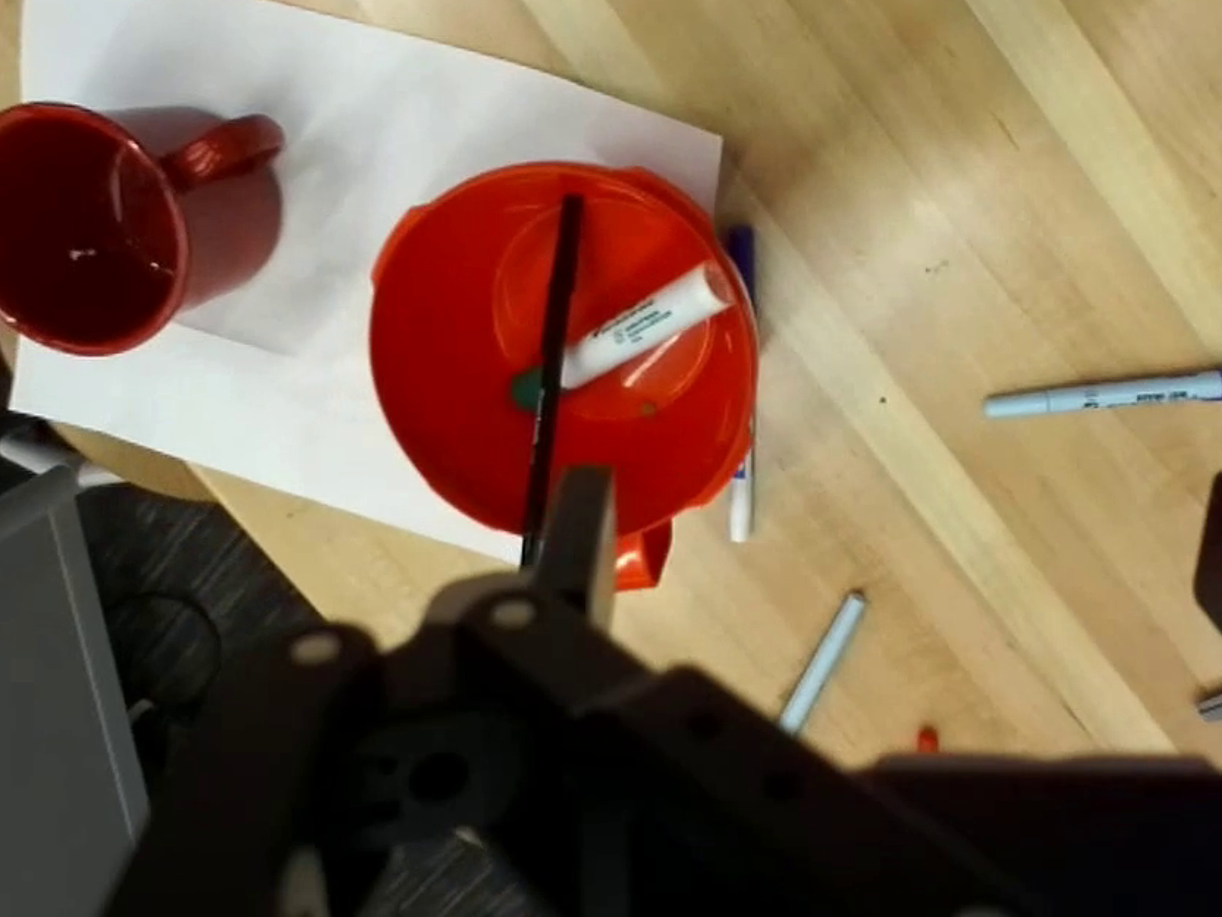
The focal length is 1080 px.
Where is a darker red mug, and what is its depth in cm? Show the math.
Position in the image: (69, 229)
Endpoints: (109, 353), (116, 111)
Apparent size = sqrt((116 - 109)**2 + (353 - 111)**2) = 242 px
Physical size ~ 9.0 cm
Depth = focal length * physical size / apparent size = 1080 * 9.0 / 242 = 40.2 cm
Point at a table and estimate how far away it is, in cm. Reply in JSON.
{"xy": [889, 154], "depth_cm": 41.8}
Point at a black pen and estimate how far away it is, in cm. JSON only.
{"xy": [558, 301], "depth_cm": 41.5}
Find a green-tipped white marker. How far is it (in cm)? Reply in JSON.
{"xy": [650, 327], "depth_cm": 39.1}
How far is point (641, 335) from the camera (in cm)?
39.4
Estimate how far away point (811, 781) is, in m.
0.083
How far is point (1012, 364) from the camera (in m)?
0.436
